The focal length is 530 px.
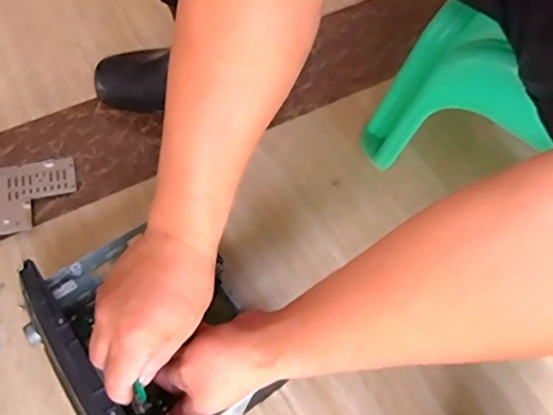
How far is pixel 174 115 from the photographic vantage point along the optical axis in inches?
13.75

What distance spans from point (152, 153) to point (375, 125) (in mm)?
287

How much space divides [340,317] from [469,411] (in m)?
0.296

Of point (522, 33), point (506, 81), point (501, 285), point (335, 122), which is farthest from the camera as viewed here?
point (335, 122)

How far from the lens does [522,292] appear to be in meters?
0.267

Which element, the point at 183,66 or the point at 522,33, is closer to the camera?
the point at 183,66

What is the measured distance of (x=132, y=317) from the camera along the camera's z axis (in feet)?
1.121

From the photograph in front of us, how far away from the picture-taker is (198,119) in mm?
341

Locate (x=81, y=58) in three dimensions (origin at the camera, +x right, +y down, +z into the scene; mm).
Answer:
(-279, -212, 722)

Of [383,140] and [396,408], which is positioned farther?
[383,140]

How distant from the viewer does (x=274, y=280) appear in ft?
1.916

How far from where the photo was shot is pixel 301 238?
615 millimetres

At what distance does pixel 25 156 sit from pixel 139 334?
39.1 cm

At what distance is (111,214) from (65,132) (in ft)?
0.460

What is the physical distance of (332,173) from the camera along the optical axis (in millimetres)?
667

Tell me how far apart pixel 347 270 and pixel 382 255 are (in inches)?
1.25

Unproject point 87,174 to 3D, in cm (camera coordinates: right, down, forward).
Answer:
(-23.0, -4.0, 61.9)

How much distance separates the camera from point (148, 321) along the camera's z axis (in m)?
0.342

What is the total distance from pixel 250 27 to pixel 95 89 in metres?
0.420

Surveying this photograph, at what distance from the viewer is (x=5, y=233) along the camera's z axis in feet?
1.864

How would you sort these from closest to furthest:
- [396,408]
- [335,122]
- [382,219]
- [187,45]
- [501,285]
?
[501,285]
[187,45]
[396,408]
[382,219]
[335,122]

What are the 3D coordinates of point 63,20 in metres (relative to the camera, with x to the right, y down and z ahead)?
(-0.324, -0.284, 0.764)

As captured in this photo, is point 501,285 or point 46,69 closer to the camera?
point 501,285
